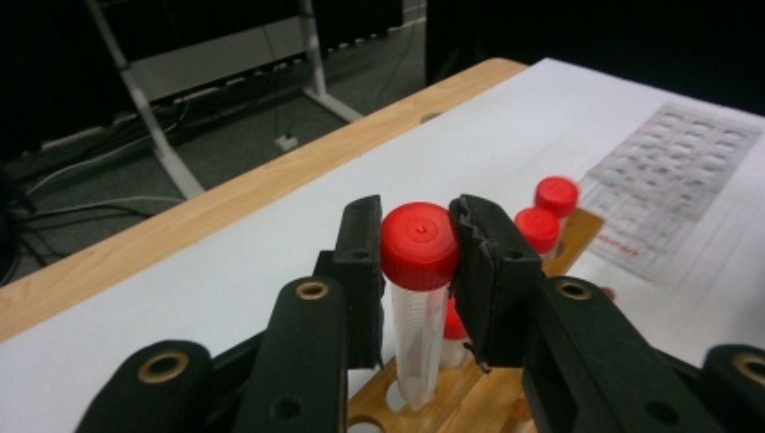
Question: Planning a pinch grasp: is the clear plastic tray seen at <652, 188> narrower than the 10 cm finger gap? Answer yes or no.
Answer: yes

